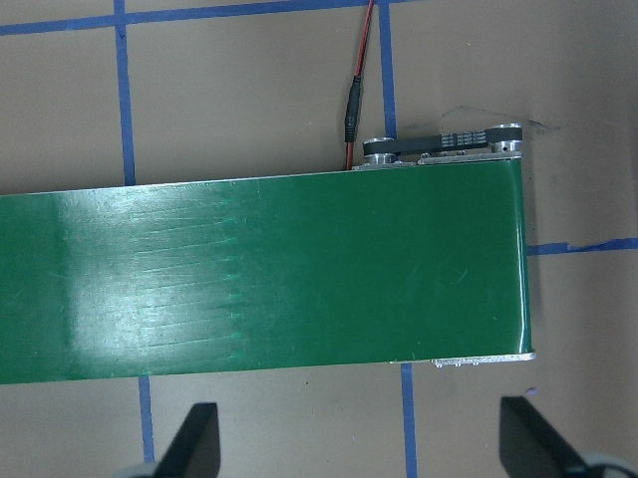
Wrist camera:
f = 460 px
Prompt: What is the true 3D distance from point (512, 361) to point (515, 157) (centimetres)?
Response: 19.0 cm

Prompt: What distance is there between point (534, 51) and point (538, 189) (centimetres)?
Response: 12.6 cm

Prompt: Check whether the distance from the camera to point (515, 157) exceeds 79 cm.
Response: nope

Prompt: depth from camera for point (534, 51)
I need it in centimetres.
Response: 41.6 cm

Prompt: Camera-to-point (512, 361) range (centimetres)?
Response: 42.2 cm

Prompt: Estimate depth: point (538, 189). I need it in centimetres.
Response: 41.9 cm

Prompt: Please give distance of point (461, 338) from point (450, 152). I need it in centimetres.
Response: 14.6 cm

